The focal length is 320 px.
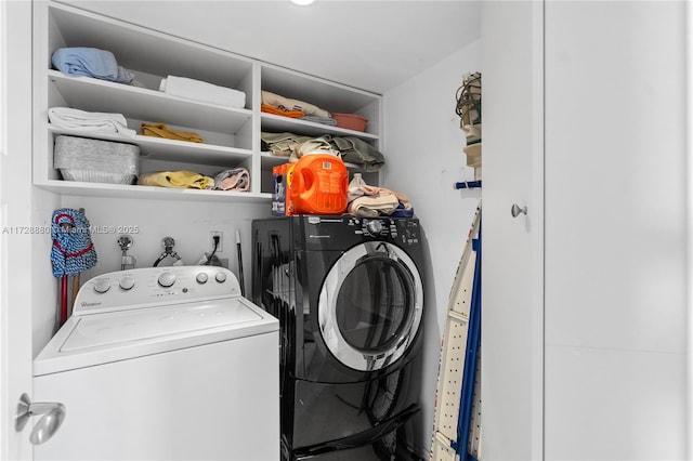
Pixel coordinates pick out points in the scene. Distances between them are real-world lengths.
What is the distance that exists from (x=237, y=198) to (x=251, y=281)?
1.90 feet

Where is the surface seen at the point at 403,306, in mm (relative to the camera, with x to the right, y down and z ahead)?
(328, 440, 1837)

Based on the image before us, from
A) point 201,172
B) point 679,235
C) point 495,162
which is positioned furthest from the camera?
point 201,172

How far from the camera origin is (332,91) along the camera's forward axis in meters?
2.12

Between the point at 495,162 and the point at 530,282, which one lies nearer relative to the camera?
the point at 530,282

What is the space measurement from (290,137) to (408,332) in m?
1.33

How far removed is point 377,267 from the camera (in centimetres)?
175

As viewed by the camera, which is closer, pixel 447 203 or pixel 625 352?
pixel 625 352

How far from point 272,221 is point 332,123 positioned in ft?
2.57

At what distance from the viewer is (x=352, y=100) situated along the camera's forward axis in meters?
2.27

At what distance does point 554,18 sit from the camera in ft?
2.39

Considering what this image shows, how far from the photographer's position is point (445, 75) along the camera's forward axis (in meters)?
1.80

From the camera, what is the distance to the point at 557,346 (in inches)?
28.3

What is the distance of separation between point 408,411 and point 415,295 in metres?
0.67

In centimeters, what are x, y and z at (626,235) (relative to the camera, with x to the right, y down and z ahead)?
(51, 1, 58)

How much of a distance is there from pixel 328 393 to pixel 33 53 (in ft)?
6.17

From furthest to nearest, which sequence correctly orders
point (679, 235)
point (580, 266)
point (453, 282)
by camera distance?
point (453, 282), point (580, 266), point (679, 235)

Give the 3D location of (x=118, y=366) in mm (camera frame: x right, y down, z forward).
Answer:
(-741, 442, 1035)

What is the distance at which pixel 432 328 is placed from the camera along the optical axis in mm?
1910

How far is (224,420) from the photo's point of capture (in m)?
1.21

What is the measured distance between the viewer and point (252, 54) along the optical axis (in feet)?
5.65

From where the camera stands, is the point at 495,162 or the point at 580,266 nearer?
the point at 580,266

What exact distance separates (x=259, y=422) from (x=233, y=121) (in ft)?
5.03
